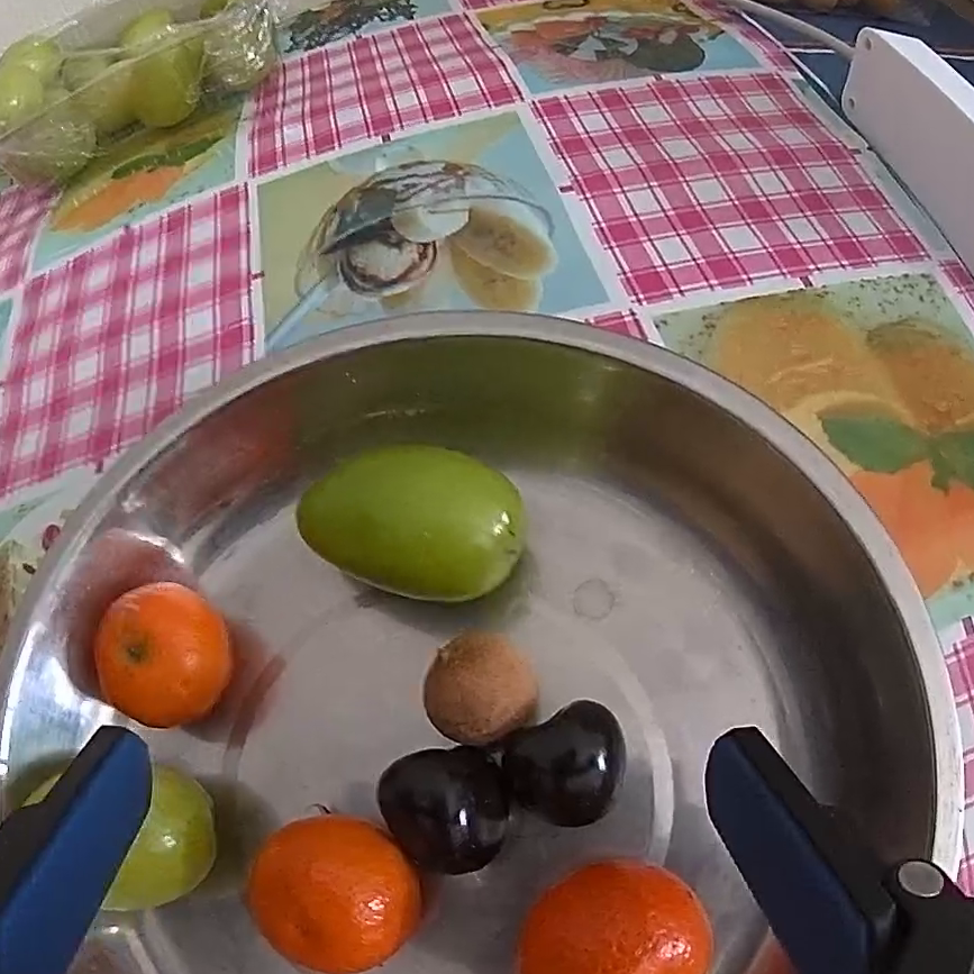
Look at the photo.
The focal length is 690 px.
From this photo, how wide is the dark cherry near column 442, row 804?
2.6 centimetres.
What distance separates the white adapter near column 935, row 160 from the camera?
17.5 centimetres.
